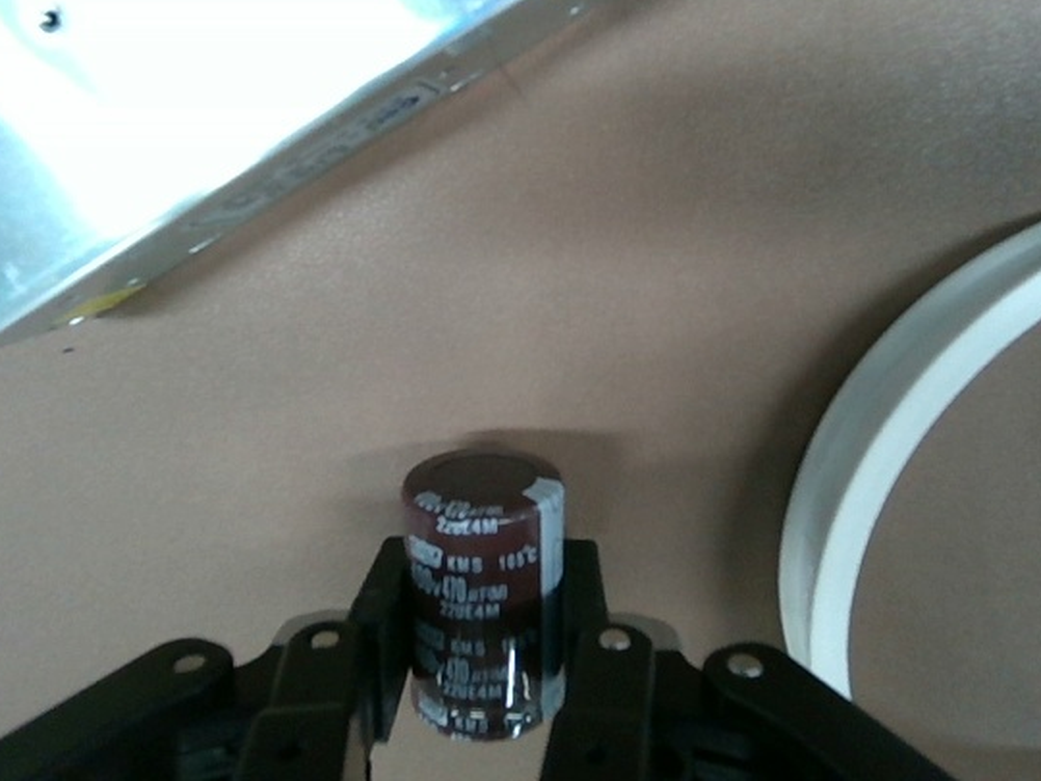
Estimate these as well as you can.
If air were blown at the white curved bracket at x=1032, y=274 from the photo's middle outward, which way would the white curved bracket at x=1032, y=274 be pushed, left or right? Return JSON.
Answer:
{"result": "right"}
If you spun the picture half a turn, which of the brown electrolytic capacitor at x=482, y=510 or the white curved bracket at x=1032, y=274 would sit lower in the frame? Return JSON.
Answer:
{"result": "the white curved bracket"}
Which way, right or left, should the white curved bracket at x=1032, y=274 be pushed, as seen from the camera, to bring it to the middle of the picture? Return JSON.
Answer:
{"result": "left"}
